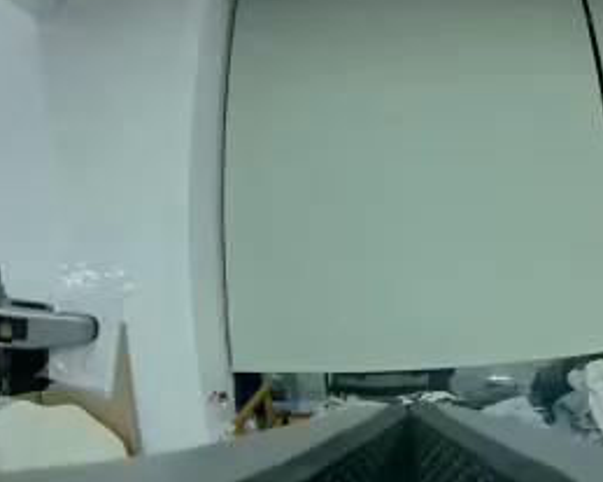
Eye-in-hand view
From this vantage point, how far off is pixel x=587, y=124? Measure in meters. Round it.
~1.12 meters
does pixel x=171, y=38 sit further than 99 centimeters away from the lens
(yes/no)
yes
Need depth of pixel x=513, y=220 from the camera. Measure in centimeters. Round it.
~122 centimeters
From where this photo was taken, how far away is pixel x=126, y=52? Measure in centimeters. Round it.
~156 centimeters
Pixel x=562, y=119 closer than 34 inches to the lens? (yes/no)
no
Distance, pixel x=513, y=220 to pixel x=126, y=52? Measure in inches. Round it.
~74 inches
